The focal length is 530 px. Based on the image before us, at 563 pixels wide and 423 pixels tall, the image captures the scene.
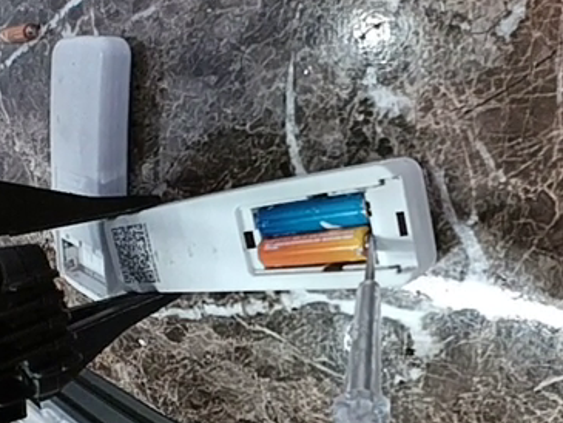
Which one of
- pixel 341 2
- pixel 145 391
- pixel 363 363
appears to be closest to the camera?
pixel 363 363

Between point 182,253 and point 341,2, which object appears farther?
point 182,253

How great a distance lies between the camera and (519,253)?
14.0cm

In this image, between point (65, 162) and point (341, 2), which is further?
point (65, 162)

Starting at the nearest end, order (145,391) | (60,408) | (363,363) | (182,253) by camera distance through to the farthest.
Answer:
1. (363,363)
2. (182,253)
3. (145,391)
4. (60,408)

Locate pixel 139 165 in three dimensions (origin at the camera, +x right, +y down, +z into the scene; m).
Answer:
(-0.066, -0.022, 0.240)

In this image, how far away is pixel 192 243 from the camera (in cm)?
19.4

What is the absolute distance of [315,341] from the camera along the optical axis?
0.635 ft

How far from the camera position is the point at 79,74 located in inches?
9.05

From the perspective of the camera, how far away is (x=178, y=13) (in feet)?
0.684

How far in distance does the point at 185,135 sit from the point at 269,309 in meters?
0.079

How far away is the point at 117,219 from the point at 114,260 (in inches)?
0.82

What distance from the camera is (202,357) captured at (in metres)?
0.239

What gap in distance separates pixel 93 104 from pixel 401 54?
0.462 ft

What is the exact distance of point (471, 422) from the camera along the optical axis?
15.8 centimetres

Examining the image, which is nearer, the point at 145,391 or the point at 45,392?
the point at 45,392

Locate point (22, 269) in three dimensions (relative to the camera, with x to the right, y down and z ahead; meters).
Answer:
(-0.058, 0.012, 0.109)

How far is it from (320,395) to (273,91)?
0.116m

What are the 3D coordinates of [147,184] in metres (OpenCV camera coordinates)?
(-0.062, -0.013, 0.239)

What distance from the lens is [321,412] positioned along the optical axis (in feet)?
0.653

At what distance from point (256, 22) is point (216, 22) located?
2.1cm

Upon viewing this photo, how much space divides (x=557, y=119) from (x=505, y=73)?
0.020 metres

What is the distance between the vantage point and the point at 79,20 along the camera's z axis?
255mm
